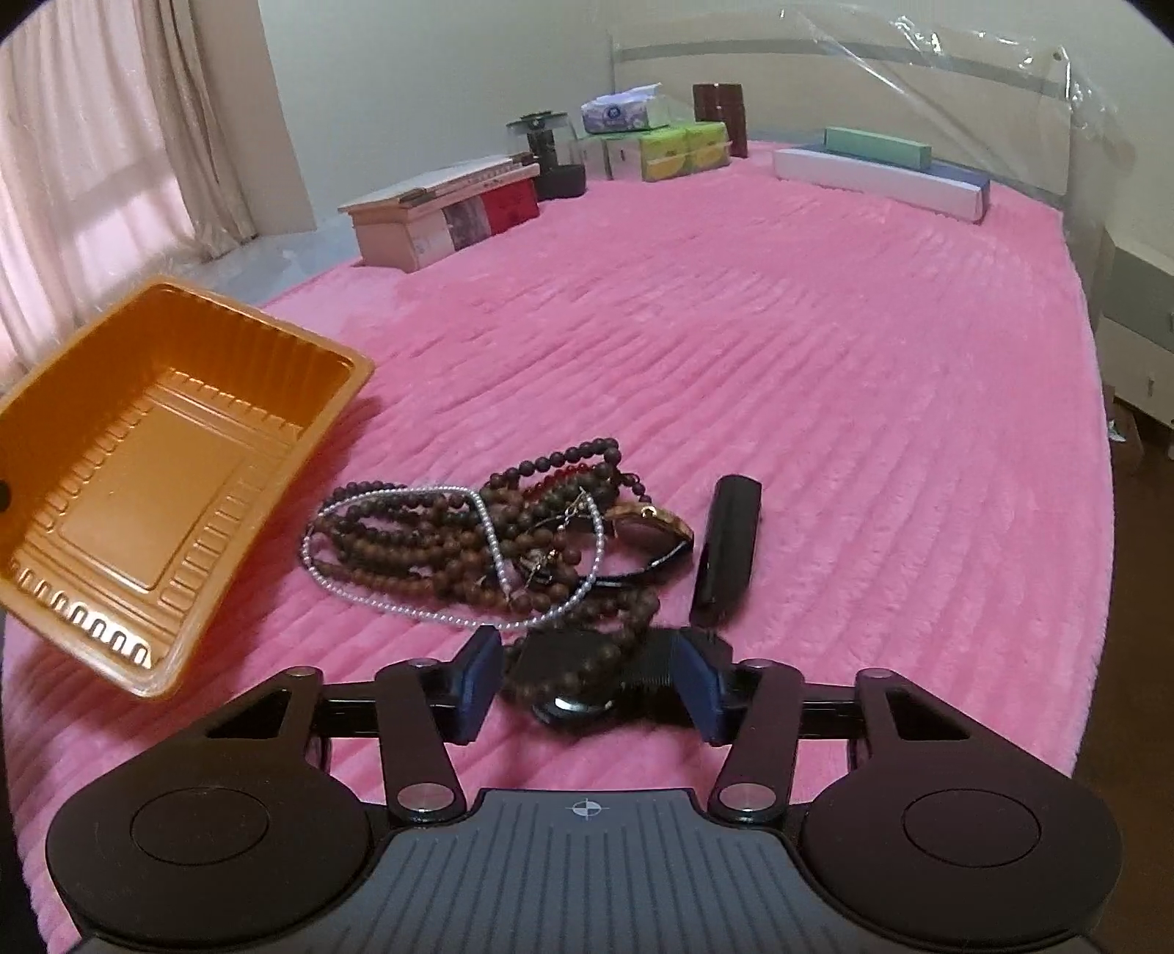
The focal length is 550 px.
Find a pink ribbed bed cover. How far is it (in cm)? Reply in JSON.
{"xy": [807, 366], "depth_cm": 33.0}
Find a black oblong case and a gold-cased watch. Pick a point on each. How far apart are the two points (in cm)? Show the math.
Black oblong case: pixel (726, 543), depth: about 21.9 cm
Gold-cased watch: pixel (652, 521), depth: about 22.2 cm
Gap in the image plane: about 3.1 cm
Depth gap = 22.2 - 21.9 = 0.3 cm
Total distance = sqrt(gap in the image plane^2 + depth gap^2) = sqrt(3.1^2 + 0.3^2) = 3.1 cm
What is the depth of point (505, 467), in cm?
29.4
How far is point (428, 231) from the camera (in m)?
0.607
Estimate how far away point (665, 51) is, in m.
1.430
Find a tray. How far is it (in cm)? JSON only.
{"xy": [147, 478], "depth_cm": 27.9}
